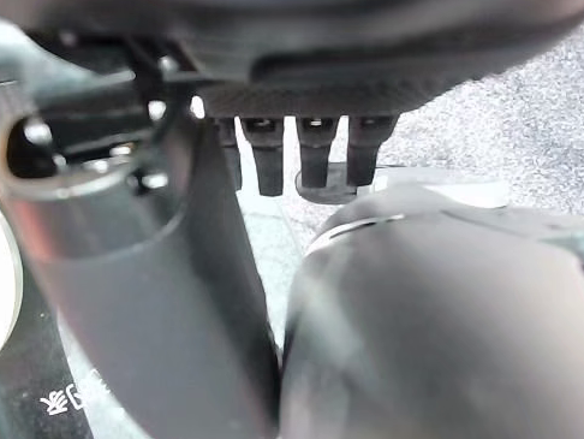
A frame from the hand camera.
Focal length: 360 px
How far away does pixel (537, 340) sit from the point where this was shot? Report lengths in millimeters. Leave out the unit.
91
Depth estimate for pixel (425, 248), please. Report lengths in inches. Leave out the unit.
4.9
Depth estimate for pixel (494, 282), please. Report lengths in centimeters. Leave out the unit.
10.7
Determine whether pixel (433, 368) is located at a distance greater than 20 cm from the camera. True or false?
False
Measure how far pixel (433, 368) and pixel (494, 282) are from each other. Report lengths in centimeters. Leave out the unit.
3.5
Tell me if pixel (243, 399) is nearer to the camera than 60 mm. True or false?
False
